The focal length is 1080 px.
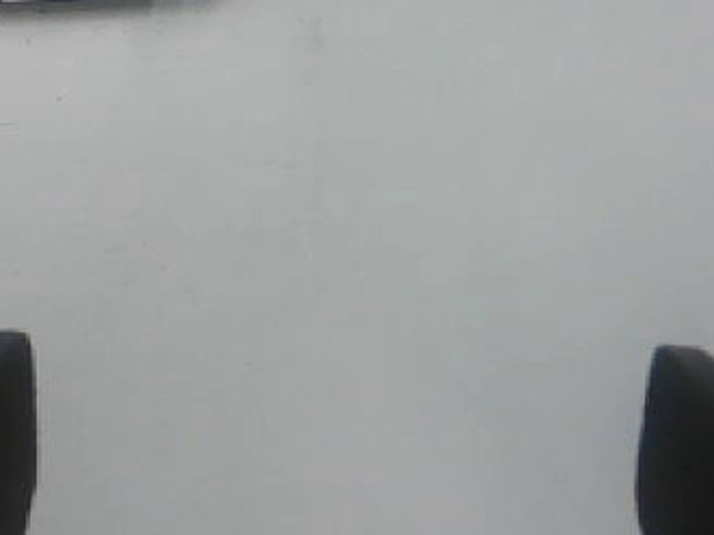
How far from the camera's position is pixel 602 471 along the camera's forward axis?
0.374 metres

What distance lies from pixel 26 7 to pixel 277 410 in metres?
0.261

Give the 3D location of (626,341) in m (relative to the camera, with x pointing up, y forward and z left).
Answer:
(-0.027, 0.401, -0.098)

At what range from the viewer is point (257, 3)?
518mm

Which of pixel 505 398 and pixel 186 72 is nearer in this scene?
pixel 505 398

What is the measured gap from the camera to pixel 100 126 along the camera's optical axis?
1.572ft

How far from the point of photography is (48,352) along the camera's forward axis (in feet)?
1.362

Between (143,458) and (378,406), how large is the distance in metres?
0.084

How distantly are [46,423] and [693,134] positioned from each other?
38.8 centimetres

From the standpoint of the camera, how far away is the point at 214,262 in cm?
43.3

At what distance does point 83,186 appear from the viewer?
460mm

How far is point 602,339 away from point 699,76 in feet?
0.472

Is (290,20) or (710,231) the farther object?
(290,20)

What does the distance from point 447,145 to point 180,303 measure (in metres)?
0.131

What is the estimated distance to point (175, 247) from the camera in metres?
0.439

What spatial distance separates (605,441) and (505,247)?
0.086 metres

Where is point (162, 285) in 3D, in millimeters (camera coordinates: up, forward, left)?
(-7, 429, 77)

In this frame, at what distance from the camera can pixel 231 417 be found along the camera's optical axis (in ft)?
1.298

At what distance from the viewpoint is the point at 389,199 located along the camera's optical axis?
1.459ft

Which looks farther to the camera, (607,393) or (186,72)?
(186,72)

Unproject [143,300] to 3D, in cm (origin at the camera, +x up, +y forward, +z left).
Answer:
(-1.3, 42.5, 8.3)
